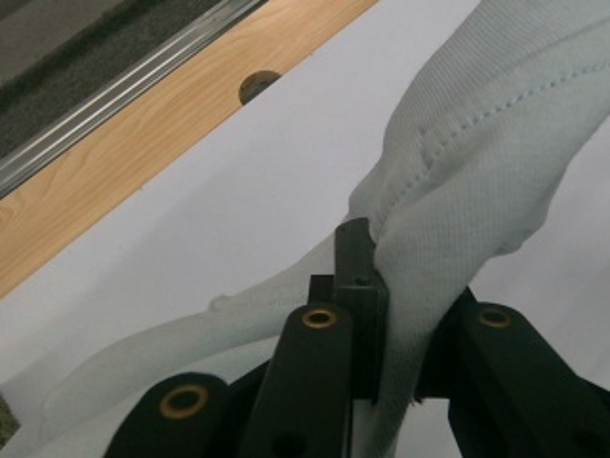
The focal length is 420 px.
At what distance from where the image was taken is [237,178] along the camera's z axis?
14.26 inches

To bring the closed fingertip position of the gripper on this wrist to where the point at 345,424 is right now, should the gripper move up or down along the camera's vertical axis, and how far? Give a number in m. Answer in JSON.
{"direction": "down", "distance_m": 0.018}

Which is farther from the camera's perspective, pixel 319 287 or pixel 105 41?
pixel 105 41

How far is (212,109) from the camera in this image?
16.16 inches

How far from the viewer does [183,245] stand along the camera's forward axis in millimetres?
350

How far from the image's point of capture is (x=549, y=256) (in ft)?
1.015

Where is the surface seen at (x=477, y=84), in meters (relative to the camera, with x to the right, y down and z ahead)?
(0.033, -0.028, 0.077)

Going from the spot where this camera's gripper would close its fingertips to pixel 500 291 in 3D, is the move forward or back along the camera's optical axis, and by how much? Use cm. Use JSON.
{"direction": "forward", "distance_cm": 19.4}

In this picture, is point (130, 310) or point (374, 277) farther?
point (130, 310)

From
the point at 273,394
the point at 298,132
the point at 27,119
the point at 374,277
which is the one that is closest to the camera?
the point at 273,394

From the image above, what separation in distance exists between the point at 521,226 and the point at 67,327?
35.8 centimetres

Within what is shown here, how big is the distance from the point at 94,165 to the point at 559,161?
0.417 meters

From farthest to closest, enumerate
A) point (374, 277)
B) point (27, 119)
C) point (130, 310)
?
1. point (27, 119)
2. point (130, 310)
3. point (374, 277)

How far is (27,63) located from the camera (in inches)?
48.04

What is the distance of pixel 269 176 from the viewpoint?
35.9 centimetres

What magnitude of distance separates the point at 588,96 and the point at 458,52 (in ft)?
0.086

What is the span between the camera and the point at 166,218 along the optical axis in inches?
14.10

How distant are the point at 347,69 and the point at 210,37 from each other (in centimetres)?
94.8

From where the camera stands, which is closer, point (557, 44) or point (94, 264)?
point (557, 44)

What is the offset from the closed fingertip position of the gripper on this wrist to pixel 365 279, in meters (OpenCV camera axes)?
(-0.006, 0.003, -0.028)

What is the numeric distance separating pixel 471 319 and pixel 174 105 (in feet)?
1.321

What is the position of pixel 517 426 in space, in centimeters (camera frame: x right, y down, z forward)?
(2.7, 2.5, 5.0)

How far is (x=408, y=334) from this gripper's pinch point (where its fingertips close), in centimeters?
3.4

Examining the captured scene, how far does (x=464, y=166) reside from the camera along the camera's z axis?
7.6cm

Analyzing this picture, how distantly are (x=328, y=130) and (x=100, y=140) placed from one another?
0.730 ft

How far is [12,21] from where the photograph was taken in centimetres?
126.4

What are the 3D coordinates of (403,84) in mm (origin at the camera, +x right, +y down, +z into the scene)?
(90, -131, 371)
